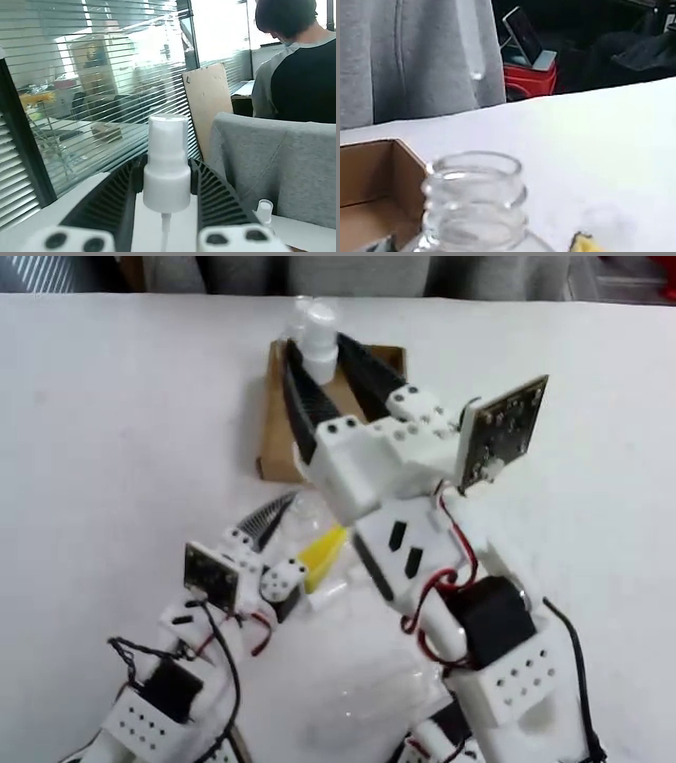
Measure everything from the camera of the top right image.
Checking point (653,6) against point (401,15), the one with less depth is point (401,15).
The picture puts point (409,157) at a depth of 42.1 centimetres.
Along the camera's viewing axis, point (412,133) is 56.6 centimetres out.
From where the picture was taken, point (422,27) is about 57.3 centimetres away.
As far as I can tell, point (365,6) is 52.4 centimetres from the camera.
